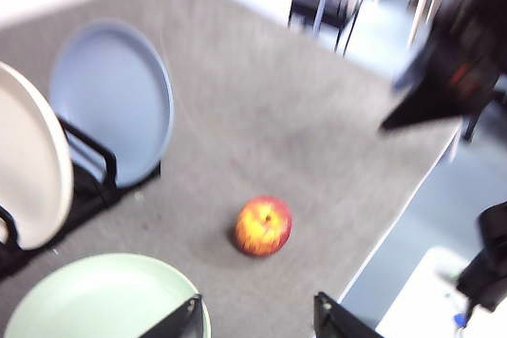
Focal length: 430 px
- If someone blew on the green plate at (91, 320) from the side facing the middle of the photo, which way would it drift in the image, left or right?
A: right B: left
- B
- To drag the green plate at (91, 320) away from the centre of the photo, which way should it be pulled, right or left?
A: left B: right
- A
